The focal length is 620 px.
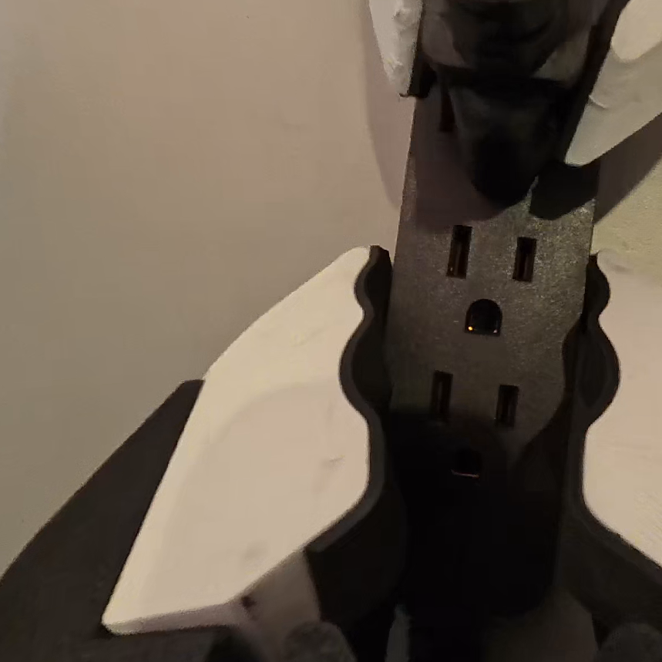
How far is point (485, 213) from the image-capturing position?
0.117 m

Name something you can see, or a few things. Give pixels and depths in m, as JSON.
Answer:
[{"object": "black power strip", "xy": [491, 307], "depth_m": 0.121}, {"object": "black plug", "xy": [503, 139], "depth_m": 0.094}]

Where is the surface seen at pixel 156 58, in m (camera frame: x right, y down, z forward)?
(-0.040, -0.070, 0.171)

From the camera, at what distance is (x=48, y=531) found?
8.3 cm

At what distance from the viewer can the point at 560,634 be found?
0.132m

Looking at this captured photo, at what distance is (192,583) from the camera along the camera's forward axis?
0.072 m

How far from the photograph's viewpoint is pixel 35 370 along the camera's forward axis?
6.85 inches

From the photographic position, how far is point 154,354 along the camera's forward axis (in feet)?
0.542

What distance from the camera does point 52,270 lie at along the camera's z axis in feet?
0.573

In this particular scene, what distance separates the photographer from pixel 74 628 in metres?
0.071

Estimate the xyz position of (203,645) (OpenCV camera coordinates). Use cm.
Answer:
(-1.1, 3.0, 6.7)
